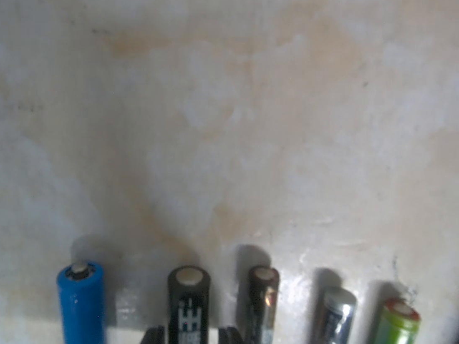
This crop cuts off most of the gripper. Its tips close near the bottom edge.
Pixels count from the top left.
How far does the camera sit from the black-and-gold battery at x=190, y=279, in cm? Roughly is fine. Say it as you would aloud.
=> nine centimetres
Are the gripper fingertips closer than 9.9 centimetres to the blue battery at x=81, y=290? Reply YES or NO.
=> YES
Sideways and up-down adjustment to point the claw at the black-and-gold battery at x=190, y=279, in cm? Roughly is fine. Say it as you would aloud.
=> left: zero centimetres and up: two centimetres
